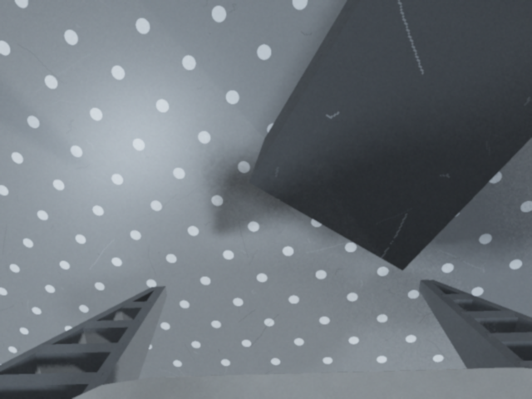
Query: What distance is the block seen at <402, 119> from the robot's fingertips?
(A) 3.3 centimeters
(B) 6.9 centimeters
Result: B
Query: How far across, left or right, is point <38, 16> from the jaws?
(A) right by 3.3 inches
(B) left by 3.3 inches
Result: B
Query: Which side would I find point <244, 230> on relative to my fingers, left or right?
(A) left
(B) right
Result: A
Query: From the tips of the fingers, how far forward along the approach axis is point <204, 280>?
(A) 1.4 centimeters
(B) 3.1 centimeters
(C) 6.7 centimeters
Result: B
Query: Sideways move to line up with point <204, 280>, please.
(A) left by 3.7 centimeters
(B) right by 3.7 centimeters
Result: A
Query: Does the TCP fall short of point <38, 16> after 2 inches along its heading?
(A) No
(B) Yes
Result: A
